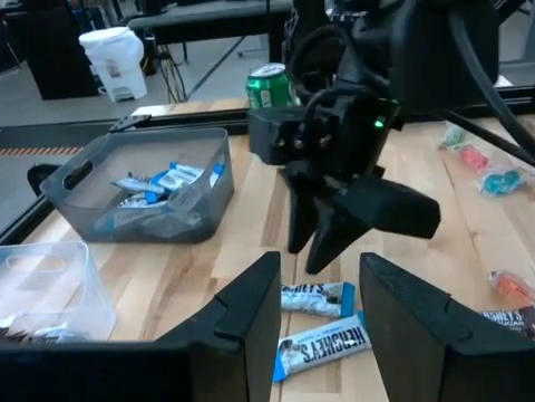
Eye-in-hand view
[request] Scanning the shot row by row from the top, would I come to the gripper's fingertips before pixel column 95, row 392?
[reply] Yes.
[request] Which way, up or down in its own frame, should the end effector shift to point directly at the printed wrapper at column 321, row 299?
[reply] Move the gripper down.
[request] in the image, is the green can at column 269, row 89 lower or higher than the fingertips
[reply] The green can at column 269, row 89 is higher in the image.
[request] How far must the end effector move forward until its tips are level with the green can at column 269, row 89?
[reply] I'd say 41.3 cm.
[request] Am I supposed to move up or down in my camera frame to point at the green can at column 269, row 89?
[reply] It's up.
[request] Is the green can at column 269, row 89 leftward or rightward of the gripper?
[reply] That's left.
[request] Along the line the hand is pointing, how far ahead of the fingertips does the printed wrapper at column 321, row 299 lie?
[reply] Still 16.8 cm.
